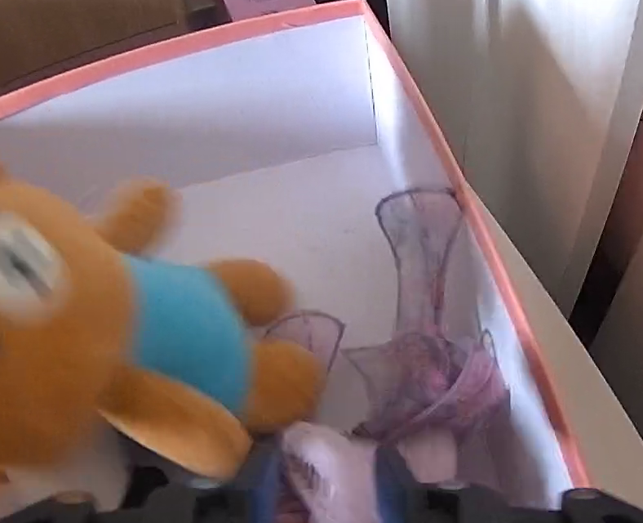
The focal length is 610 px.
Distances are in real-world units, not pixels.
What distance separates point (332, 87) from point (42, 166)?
191 millimetres

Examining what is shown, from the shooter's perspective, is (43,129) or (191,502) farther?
(43,129)

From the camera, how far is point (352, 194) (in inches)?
15.13

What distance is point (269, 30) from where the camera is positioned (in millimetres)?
333

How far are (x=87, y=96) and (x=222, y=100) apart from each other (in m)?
0.082

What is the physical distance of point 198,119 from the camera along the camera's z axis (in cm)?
36.9

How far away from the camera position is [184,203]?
397mm

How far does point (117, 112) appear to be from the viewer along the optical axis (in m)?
0.351

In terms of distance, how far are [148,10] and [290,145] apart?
0.533 metres

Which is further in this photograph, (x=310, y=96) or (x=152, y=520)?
(x=310, y=96)

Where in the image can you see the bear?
[52,331]

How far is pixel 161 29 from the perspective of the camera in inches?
32.08

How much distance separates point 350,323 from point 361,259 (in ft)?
0.142

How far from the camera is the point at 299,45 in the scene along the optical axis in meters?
0.343

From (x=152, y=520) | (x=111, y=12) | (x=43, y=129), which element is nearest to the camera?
(x=152, y=520)

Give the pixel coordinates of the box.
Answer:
(395, 78)

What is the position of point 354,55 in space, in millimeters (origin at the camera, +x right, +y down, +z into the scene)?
(19, -124, 352)

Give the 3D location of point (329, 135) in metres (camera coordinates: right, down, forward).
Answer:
(0.005, -0.083, 0.394)

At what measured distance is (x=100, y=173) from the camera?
0.378 m
